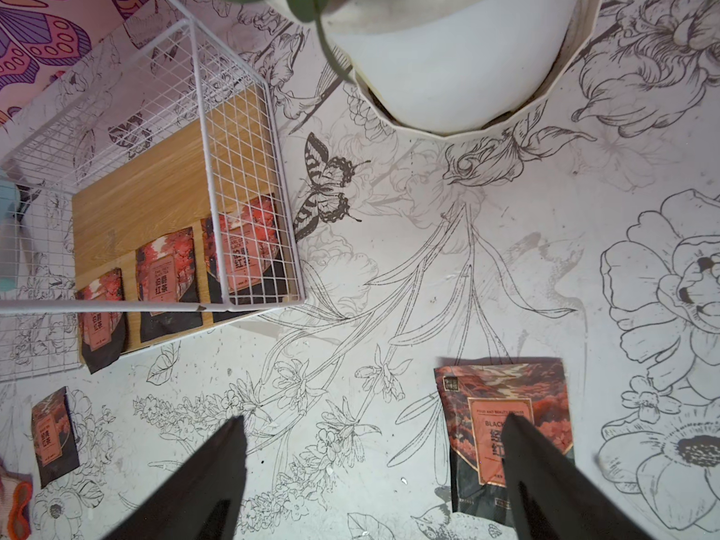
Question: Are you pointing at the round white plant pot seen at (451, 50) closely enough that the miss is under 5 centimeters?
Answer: no

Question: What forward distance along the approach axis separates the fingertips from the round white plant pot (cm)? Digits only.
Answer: 9.0

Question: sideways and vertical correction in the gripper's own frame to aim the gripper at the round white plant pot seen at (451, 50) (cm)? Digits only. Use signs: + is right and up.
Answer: (3.1, 10.1)

